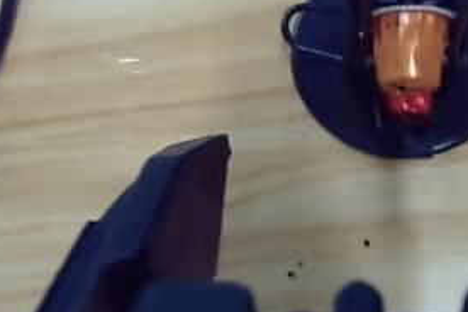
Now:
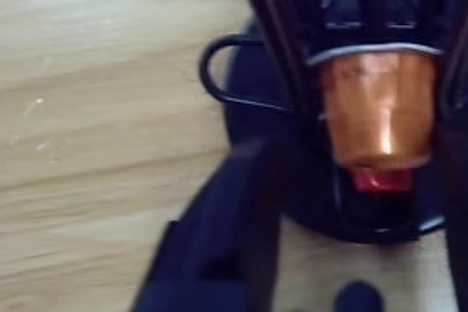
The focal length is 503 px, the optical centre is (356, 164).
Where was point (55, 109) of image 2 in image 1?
[161, 54]
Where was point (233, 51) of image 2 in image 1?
[302, 15]
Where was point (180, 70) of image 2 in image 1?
[255, 30]
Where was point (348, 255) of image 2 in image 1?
[381, 166]
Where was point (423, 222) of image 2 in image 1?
[436, 144]
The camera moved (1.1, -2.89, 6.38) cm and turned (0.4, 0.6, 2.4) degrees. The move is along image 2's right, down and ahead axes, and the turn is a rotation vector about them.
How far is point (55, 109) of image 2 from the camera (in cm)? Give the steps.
Match in image 1: (161, 54)
Lens distortion: small
Without the rotation = (161, 54) rotated by (-0.4, -0.6, -2.4) degrees = (151, 66)
Parallax in x = 151 - 55 = 96 px
Pixels from centre = 151 - 356 = -205 px
Depth = (focal length * move right - pixels from centre * move ahead) / parallax = (503 * 1.1 - (-205) * 6.38) / 96 = (553.3 - (-1307.9)) / 96 = 1861.2 / 96 = 19.4 cm
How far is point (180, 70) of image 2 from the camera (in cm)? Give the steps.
Match in image 1: (255, 30)
Lens distortion: small
Without the rotation = (255, 30) rotated by (-0.4, -0.6, -2.4) degrees = (244, 38)
Parallax in x = 244 - 180 = 64 px
Pixels from centre = 244 - 356 = -112 px
Depth = (focal length * move right - pixels from centre * move ahead) / parallax = (503 * 1.1 - (-112) * 6.38) / 64 = (553.3 - (-714.56)) / 64 = 1267.86 / 64 = 19.8 cm
